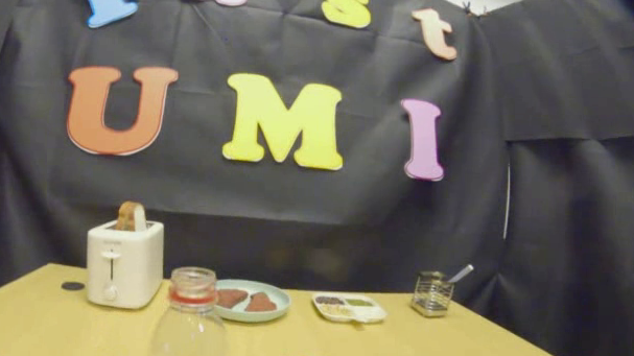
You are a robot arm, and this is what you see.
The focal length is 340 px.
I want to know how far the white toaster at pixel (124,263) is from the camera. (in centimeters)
Around 51.1 cm

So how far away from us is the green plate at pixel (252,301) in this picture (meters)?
Around 0.641 m

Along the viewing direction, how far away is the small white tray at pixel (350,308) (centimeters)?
Around 68.5 cm

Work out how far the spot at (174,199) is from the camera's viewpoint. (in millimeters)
Around 817 mm

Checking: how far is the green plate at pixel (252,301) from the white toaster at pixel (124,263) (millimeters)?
Around 273 mm

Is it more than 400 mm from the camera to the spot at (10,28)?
Yes

